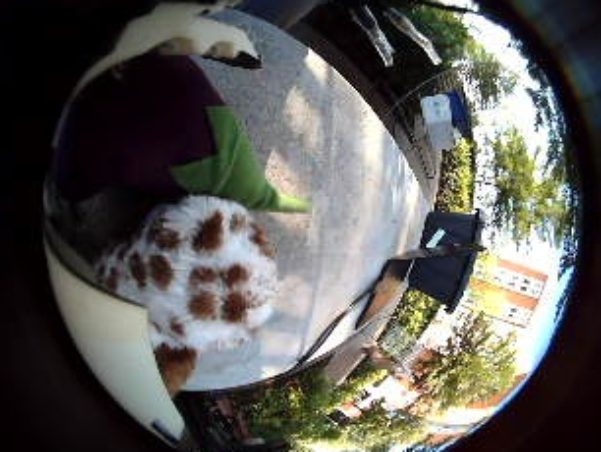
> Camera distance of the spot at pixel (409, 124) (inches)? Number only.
45.2
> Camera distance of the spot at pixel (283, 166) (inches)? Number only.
5.3
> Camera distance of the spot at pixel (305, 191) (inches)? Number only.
6.2
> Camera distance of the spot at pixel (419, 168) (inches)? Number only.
64.7
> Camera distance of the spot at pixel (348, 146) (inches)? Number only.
7.0
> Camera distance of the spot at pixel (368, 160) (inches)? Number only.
8.3
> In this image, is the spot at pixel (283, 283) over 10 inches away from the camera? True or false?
False
